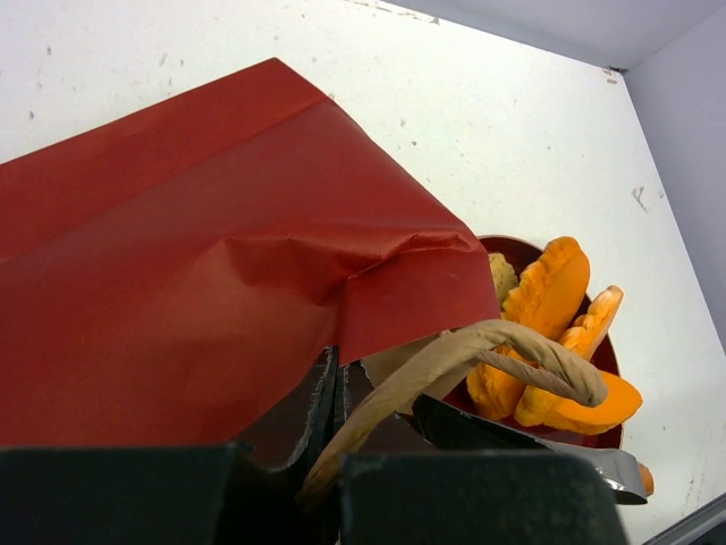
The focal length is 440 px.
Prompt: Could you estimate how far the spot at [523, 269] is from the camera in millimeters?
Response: 502 mm

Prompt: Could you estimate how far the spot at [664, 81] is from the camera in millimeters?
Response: 810 mm

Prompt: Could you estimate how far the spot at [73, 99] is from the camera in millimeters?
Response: 351 mm

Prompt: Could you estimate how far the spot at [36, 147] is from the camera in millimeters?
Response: 328 mm

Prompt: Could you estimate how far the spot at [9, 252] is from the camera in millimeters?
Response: 263 mm

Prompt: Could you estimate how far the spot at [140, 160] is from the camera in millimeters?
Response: 307 mm

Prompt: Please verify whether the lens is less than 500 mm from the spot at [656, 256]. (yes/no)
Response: no

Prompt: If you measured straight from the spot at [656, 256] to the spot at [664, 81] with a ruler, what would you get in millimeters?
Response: 361 mm

